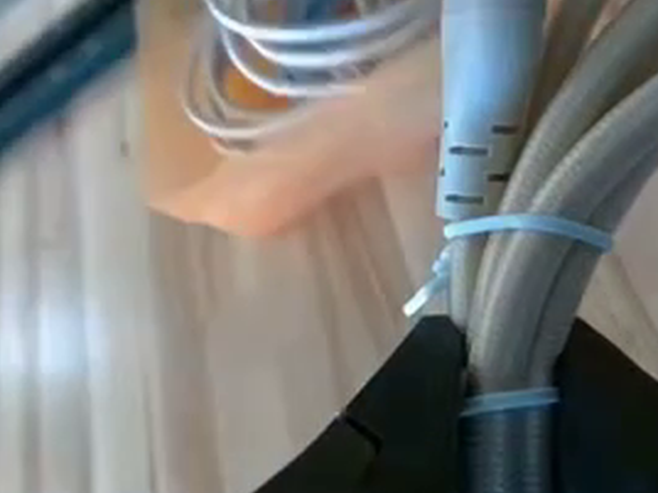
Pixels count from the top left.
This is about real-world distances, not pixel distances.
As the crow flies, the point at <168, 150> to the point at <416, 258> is 15.4 centimetres.
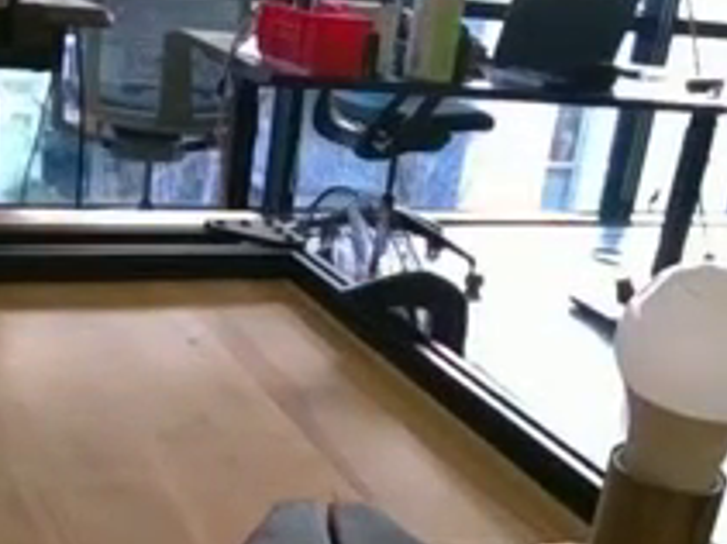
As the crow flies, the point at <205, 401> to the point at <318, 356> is 10.6 centimetres.
